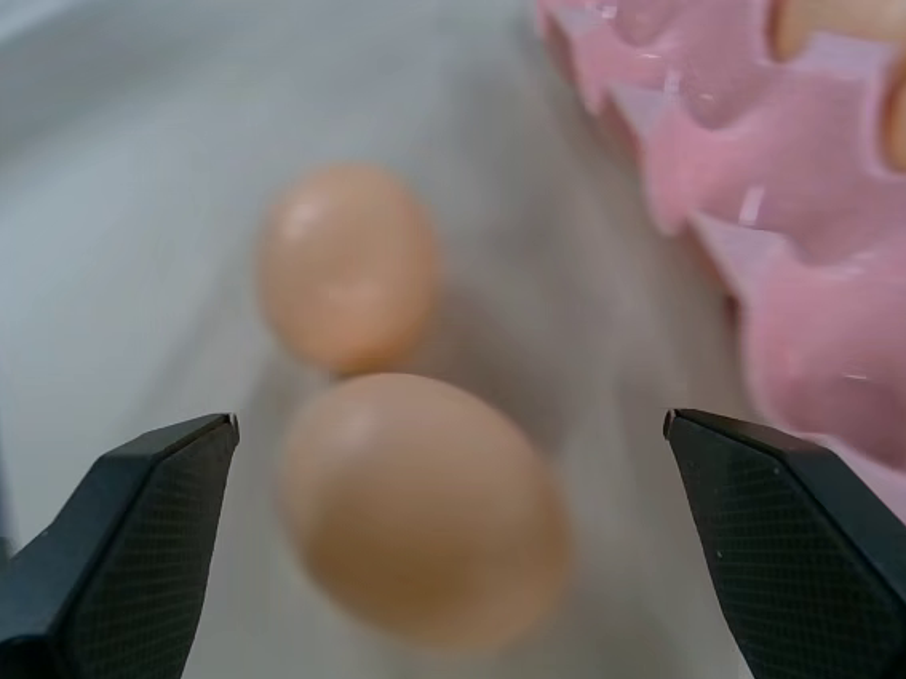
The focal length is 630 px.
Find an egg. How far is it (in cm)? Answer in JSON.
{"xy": [424, 508], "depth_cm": 9.5}
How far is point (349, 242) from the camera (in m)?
0.126
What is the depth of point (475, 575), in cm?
9.4
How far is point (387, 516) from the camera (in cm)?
9.5
